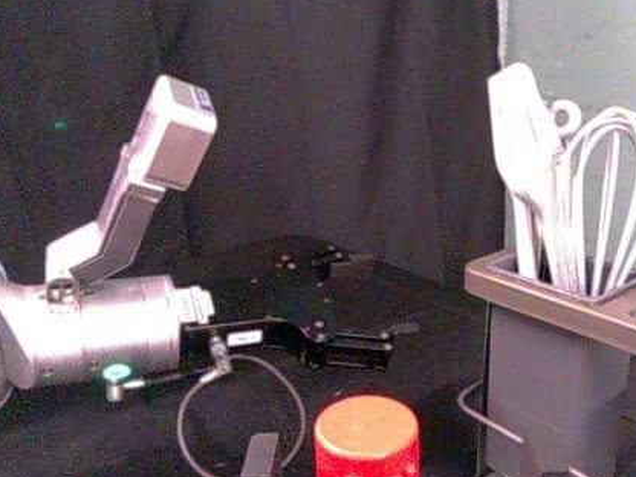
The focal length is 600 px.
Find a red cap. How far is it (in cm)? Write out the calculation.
Position in the image: (366, 434)
Endpoints: (315, 462), (417, 459)
Size in the image = sqrt((417 - 315)**2 + (462 - 459)**2) = 102 px
Physical size ~ 2.8 cm
Distance from the camera = focal length * physical size / size in the image = 600 * 2.8 / 102 = 16.5 cm
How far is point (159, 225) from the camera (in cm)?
78.1
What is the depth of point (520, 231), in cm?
31.6
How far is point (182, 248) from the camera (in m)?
0.81
